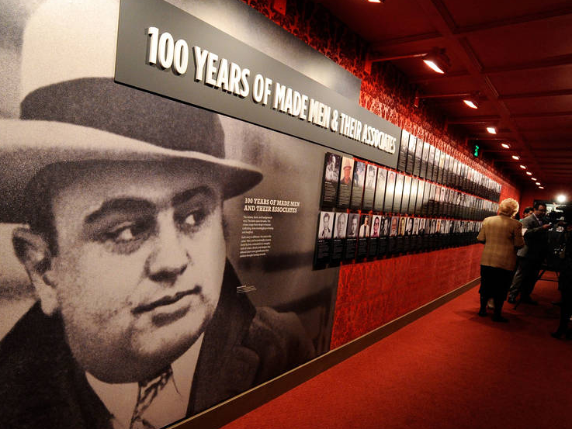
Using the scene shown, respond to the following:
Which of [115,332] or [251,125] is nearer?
[115,332]

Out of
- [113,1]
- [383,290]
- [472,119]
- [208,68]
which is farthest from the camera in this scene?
[472,119]

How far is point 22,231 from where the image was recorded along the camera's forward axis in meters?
1.48

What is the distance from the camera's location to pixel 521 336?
18.1 ft

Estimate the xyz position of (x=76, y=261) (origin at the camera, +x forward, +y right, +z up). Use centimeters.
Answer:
(167, -93, -21)

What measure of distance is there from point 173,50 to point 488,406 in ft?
11.7

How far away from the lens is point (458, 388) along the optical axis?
364 cm

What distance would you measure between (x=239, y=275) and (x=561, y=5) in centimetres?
292

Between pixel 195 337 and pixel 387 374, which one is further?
pixel 387 374

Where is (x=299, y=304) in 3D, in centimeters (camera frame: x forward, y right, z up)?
(319, 10, -73)

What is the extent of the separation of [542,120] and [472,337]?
3.30 m

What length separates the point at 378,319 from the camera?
4.70 m

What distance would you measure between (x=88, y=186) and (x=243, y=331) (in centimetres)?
144

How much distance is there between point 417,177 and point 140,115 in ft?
13.5

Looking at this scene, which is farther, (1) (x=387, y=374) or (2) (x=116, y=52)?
(1) (x=387, y=374)

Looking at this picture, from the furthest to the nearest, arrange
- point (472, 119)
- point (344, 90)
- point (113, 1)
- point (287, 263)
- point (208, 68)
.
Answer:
point (472, 119), point (344, 90), point (287, 263), point (208, 68), point (113, 1)

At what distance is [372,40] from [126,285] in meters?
3.15

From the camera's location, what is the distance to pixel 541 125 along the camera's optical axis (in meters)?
6.47

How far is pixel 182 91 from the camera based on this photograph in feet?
6.77

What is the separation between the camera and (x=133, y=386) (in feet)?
6.42

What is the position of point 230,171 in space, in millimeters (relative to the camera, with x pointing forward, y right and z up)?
(2418, -348, 261)

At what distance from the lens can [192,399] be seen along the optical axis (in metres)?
2.31

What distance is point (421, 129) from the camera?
5.35m
